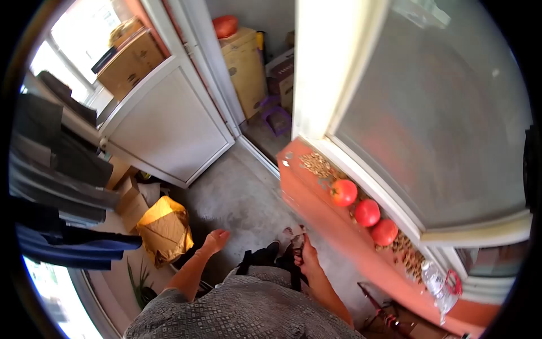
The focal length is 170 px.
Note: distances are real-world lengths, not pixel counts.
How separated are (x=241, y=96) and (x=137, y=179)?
44.76 inches

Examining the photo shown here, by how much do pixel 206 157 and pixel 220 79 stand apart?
0.721m

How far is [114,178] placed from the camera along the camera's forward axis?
0.833m

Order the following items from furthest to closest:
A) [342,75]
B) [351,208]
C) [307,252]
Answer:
[307,252] → [351,208] → [342,75]

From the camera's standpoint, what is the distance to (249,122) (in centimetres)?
171.1

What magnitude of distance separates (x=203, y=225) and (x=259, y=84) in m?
1.331

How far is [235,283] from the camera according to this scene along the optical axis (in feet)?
1.304

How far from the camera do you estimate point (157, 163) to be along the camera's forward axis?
1.050m

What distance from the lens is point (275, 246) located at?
1.345 meters

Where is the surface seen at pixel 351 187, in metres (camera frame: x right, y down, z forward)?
(0.197, 0.045, 0.412)

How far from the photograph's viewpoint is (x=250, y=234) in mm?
1423

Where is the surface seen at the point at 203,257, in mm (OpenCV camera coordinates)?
(-224, 274, 468)

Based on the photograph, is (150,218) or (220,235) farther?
(150,218)

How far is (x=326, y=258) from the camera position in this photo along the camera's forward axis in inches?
53.17

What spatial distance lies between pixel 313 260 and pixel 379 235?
0.220 meters

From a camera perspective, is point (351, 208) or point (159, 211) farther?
point (159, 211)

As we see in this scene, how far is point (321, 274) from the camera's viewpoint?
0.452m

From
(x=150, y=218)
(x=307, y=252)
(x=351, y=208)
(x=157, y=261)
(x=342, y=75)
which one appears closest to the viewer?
(x=342, y=75)

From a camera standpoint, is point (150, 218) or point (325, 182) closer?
point (325, 182)

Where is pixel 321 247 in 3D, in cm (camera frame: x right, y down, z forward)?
(41.8, 67.3, 136.4)

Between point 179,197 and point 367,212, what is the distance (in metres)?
1.681

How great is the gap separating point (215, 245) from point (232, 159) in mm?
1165

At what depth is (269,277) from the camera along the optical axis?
0.476 m
